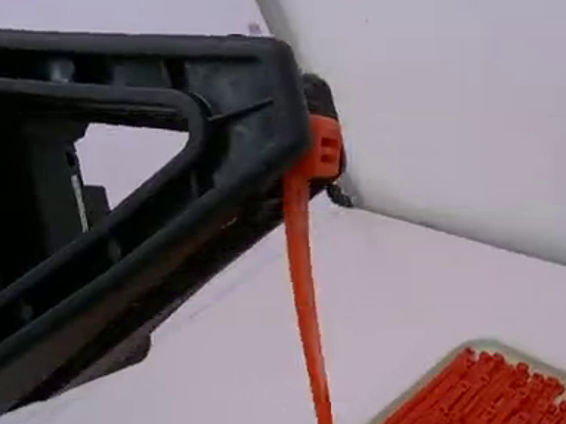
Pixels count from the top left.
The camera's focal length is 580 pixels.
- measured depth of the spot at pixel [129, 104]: 8.0 centimeters
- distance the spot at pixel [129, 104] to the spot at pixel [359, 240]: 75.4 centimeters
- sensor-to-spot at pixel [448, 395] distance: 48.6 centimeters
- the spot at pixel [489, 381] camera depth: 47.7 centimeters
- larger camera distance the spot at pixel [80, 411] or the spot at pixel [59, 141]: the spot at pixel [80, 411]
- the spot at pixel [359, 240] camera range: 82.1 centimeters
